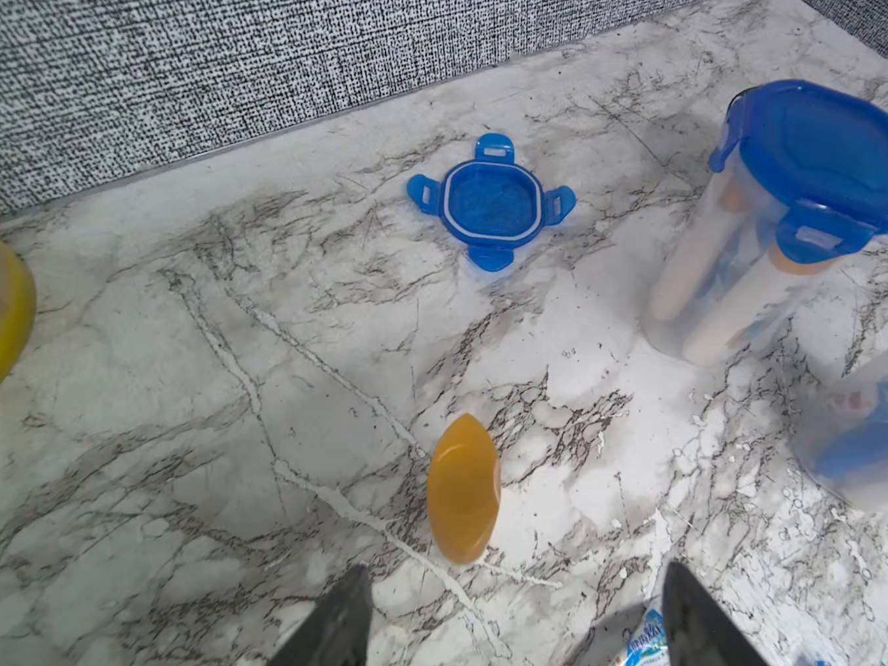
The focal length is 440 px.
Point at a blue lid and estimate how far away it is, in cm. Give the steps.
Position in the image: (829, 152)
Endpoints: (757, 87), (882, 233)
Apparent span = sqrt((882 - 757)**2 + (233 - 87)**2) = 192 px
Actual span ~ 8.2 cm
Depth = focal length * actual span / apparent span = 440 * 8.2 / 192 = 18.8 cm
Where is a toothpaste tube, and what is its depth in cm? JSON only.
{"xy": [641, 665], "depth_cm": 20.6}
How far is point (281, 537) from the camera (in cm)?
22.1
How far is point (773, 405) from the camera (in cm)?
29.3
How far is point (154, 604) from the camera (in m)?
0.202
